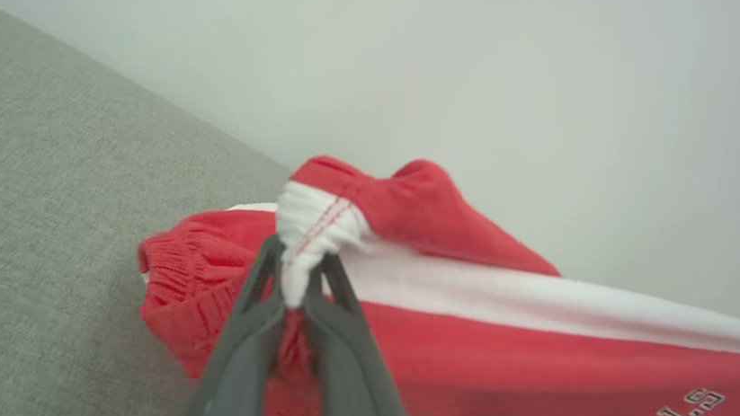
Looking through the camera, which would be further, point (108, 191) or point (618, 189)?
point (618, 189)

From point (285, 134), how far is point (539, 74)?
0.300m

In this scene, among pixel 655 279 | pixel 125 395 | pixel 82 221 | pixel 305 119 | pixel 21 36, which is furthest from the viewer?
pixel 655 279

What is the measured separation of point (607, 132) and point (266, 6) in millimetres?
444

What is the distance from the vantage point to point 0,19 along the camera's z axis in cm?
27.0

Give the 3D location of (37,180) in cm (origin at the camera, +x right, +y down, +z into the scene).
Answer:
(-15.7, -1.3, 18.3)

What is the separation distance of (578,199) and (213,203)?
0.551m

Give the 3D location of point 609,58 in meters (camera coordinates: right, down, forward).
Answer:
(0.267, -0.170, 0.542)

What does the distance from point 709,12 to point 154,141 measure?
598 millimetres

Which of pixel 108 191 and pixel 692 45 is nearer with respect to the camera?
pixel 108 191

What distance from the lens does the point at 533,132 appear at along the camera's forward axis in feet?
1.911

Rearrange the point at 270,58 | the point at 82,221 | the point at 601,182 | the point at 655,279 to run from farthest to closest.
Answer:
the point at 655,279, the point at 601,182, the point at 270,58, the point at 82,221

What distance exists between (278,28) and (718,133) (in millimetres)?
576

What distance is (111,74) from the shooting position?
31.0cm

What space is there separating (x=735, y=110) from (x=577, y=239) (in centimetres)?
24.3

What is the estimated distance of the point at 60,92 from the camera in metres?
0.241

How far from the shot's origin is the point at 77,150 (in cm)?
21.4

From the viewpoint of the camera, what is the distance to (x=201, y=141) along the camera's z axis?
1.005 feet

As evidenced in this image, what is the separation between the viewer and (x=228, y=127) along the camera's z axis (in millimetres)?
502

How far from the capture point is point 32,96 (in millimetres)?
223

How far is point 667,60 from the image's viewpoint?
21.93 inches

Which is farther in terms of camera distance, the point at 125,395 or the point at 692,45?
the point at 692,45

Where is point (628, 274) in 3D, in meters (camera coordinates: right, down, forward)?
(0.402, 0.105, 0.767)
